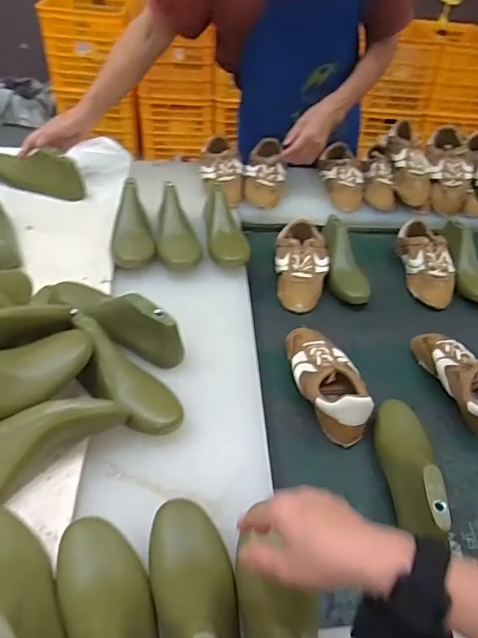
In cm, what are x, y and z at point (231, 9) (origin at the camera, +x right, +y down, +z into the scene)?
(-1.2, -63.7, 111.3)

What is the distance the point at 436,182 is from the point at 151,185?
2.109 feet

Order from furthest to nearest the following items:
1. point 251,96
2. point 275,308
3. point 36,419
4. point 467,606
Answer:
point 251,96 → point 275,308 → point 36,419 → point 467,606

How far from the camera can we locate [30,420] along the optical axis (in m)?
0.577

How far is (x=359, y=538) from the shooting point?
32.1 cm

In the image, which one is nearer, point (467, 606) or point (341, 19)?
point (467, 606)

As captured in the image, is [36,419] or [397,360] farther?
[397,360]

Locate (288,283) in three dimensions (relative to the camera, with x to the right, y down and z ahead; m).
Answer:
(0.093, -0.064, 0.935)

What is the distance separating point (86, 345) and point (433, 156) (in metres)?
0.953

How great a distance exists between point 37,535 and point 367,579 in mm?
376

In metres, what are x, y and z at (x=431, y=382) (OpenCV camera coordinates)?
(0.310, 0.102, 0.781)

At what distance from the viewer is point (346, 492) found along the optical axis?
0.640 meters

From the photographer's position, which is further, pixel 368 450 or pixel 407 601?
pixel 368 450

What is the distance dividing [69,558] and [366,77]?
1.091 metres

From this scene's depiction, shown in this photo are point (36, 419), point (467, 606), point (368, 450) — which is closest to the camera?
point (467, 606)

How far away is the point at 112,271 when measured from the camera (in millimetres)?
904

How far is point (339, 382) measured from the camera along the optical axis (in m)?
0.724

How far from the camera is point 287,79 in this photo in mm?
1141

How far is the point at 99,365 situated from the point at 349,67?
34.97 inches

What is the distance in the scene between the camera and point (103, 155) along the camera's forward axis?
1299 millimetres

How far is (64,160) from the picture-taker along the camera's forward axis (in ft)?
3.592

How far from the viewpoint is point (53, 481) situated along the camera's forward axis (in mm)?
579

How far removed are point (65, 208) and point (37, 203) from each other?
0.062m
